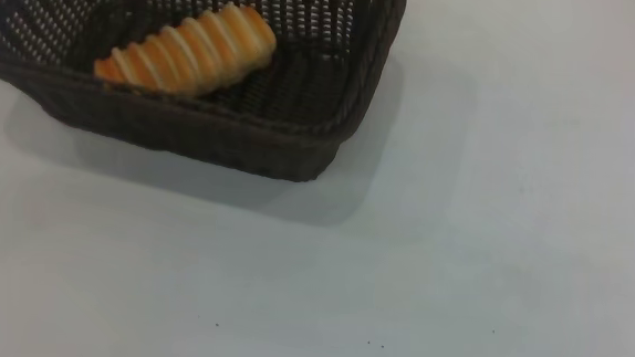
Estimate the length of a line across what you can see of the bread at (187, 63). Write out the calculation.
Real size ≈ 5.6 cm
Opposite edges: (175, 28), (198, 94)
Size in the image = sqrt((198 - 175)^2 + (94 - 28)^2) = 70 px
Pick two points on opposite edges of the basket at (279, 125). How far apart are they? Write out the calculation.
Real size ≈ 26.3 cm
Opposite edges: (14, 85), (376, 85)
Size in the image = 376 - 14 = 362 px
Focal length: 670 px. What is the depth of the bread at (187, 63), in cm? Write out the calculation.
Distance from the camera = focal length * real size / size in the image = 670 * 5.6 / 70 = 53.6 cm
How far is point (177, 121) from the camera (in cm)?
46.5
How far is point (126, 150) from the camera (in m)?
0.552
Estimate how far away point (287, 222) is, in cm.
51.7
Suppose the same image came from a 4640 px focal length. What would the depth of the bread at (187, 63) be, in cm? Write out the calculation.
Distance from the camera = focal length * real size / size in the image = 4640 * 5.6 / 70 = 371.2 cm
